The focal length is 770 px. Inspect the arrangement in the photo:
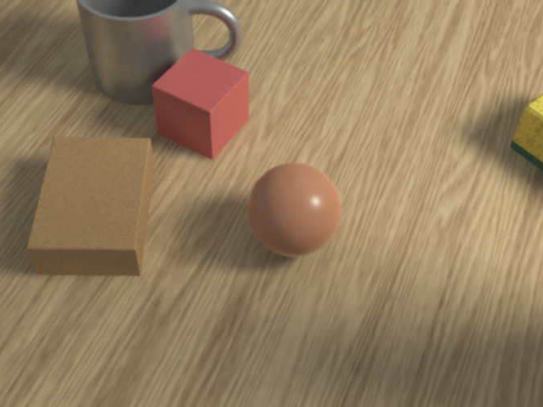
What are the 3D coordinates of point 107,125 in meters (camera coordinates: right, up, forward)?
(-0.116, 0.055, 0.541)

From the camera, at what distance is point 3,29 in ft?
1.980

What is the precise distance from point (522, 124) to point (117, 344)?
30.1 cm

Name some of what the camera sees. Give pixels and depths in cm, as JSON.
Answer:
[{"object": "box", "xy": [93, 207], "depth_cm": 45.8}, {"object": "cube", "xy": [201, 102], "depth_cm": 49.2}, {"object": "ball", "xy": [293, 209], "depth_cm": 43.3}]

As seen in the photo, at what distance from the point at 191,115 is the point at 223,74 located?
36 millimetres

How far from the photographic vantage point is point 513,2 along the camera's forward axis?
643 millimetres

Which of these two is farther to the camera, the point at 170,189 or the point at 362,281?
the point at 170,189

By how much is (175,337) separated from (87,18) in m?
0.222

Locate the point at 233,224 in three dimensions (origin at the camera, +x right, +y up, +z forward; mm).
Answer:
(-24, -14, 489)

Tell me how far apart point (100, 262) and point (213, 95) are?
0.130 m

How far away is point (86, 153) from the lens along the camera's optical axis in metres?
0.485

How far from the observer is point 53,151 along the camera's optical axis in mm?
486

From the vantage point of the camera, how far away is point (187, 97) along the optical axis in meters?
0.495

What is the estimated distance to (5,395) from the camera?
1.358 feet

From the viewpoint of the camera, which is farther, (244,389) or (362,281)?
(362,281)

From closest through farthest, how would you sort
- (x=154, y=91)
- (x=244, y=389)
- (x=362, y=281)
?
(x=244, y=389)
(x=362, y=281)
(x=154, y=91)

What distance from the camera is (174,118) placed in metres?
0.512

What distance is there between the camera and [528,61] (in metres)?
0.596
